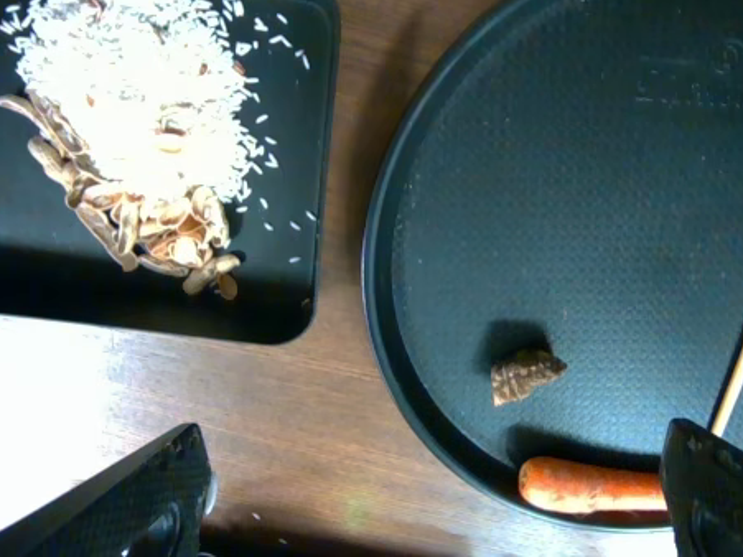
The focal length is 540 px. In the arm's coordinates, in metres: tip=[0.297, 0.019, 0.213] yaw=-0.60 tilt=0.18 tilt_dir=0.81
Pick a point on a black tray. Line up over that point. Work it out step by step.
Black tray: pixel (12, 262)
Where the gripper would land: (427, 216)
Gap right in the picture ≈ -0.240 m
Gap up in the picture ≈ -0.028 m
Picture right, in the arm's axes = (cos(yaw), sin(yaw)) = (cos(-0.60), sin(-0.60)) = (0.825, -0.565)
Picture up, in the arm's axes = (-sin(yaw), cos(yaw)) = (0.565, 0.825)
Move = gap right × picture right + gap up × picture up = -0.240 × (0.825, -0.565) + (-0.028) × (0.565, 0.825) = (-0.214, 0.112) m
Target = tip + move = (0.297, 0.019) + (-0.214, 0.112) = (0.083, 0.131) m
Length of the move = √((-0.214)² + 0.112²) = 0.242 m
Lined up already (within 0.02 m)? 0.242 ≥ 0.02, so no
